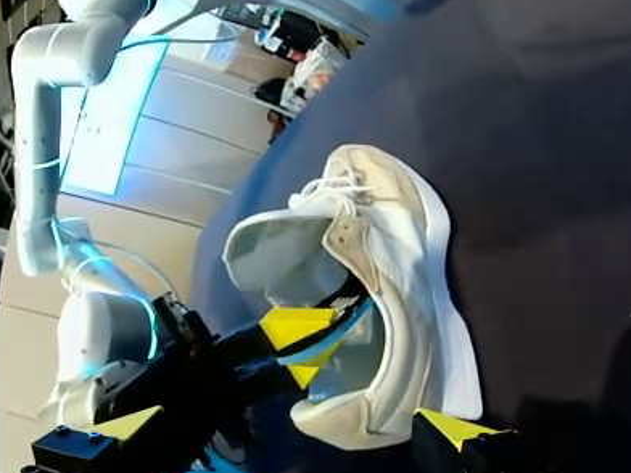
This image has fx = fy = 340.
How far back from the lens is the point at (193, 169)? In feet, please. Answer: 8.1 feet
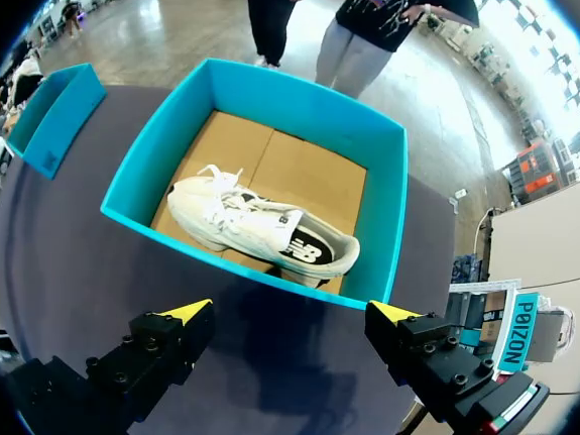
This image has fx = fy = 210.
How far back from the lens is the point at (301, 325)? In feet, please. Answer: 1.1 feet
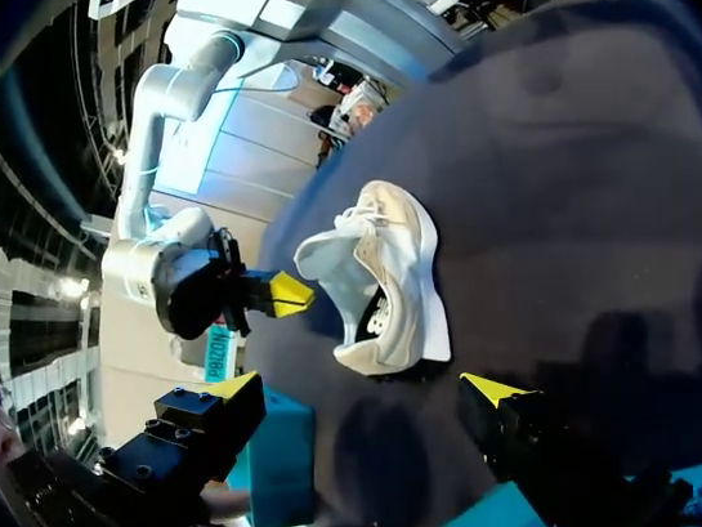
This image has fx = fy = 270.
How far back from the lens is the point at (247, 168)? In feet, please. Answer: 7.8 feet
